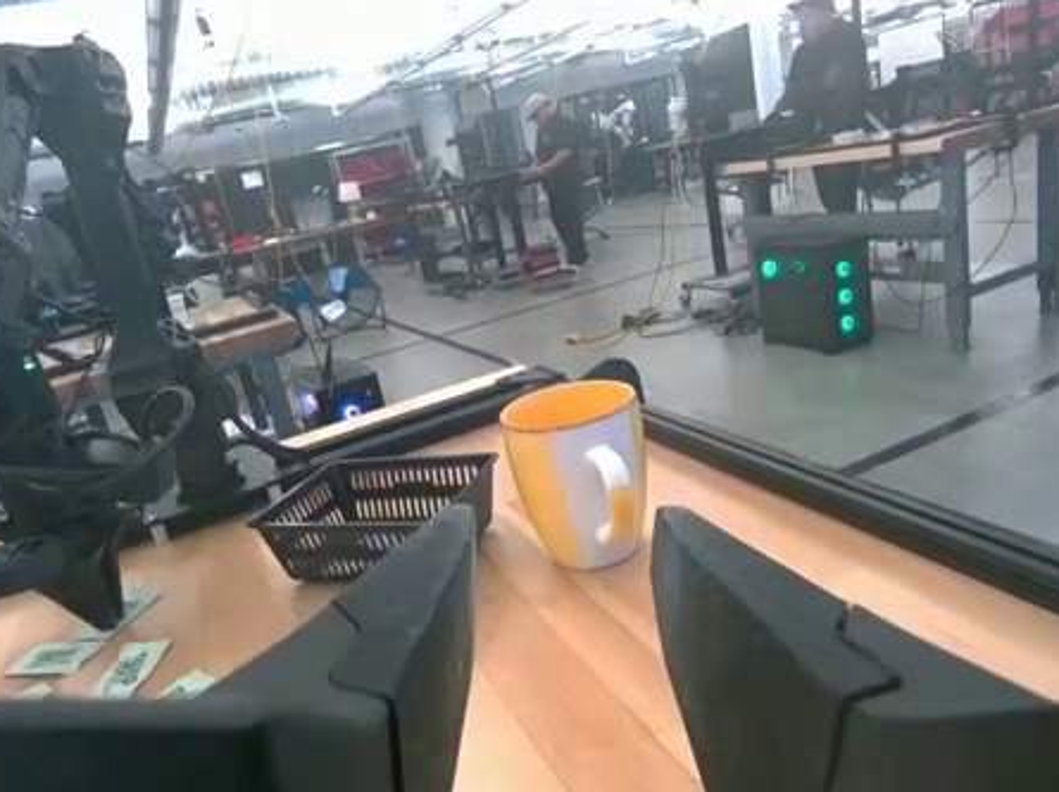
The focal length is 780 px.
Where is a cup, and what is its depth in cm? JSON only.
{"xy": [577, 448], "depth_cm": 45.0}
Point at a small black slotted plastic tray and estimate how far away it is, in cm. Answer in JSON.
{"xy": [365, 503], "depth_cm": 63.5}
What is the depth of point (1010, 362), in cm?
268.9
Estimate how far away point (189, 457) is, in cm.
70.8
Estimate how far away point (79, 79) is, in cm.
59.2
